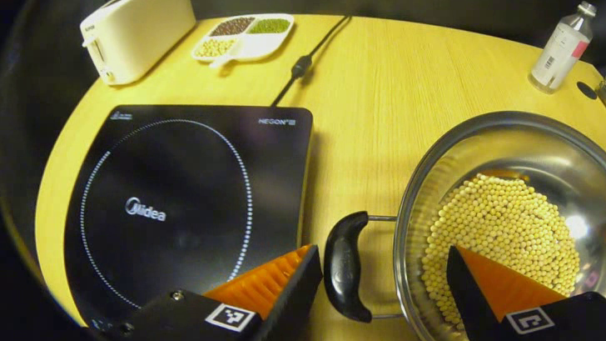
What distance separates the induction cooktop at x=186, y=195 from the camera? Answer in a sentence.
From where the picture was taken, the induction cooktop at x=186, y=195 is about 20.4 cm away.
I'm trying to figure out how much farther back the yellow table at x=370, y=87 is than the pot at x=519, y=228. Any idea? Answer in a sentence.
Along the optical axis, the yellow table at x=370, y=87 is offset behind the pot at x=519, y=228 by 12.6 cm.
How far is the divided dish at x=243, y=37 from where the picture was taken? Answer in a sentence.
The z-distance from the camera to the divided dish at x=243, y=37 is 38.4 cm.
